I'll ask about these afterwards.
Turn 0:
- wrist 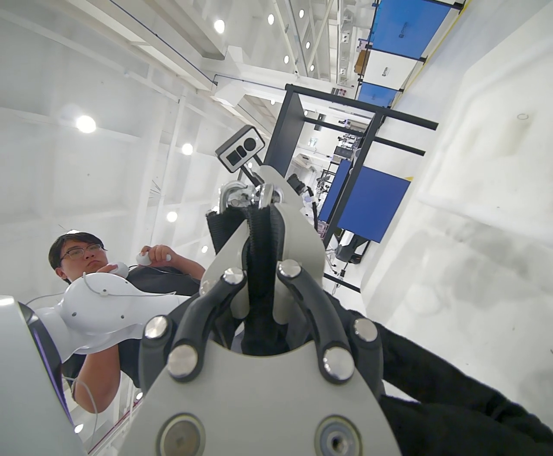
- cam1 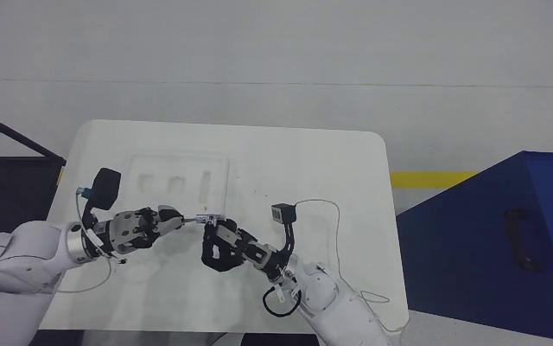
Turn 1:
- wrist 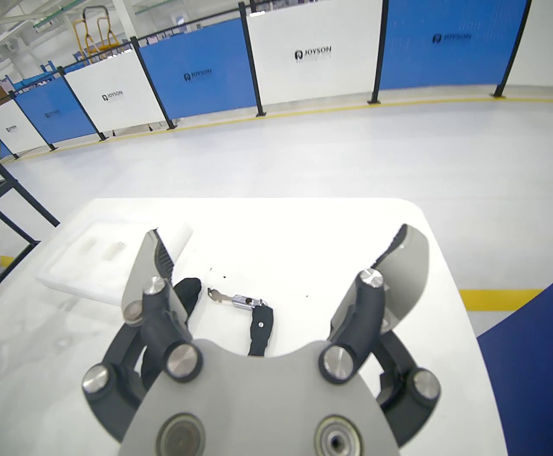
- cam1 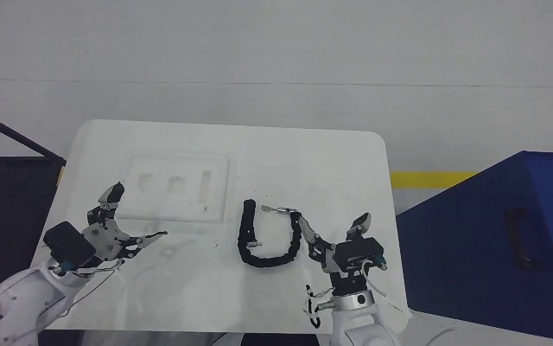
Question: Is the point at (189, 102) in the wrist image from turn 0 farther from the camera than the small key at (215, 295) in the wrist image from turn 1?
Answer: yes

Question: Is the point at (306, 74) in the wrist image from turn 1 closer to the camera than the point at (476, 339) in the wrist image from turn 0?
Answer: no

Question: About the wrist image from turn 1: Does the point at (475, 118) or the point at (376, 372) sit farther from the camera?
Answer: the point at (475, 118)

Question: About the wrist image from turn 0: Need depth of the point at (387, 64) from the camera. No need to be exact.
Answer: 3.2 m

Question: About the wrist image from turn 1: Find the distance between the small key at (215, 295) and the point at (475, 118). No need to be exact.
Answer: 2.9 m

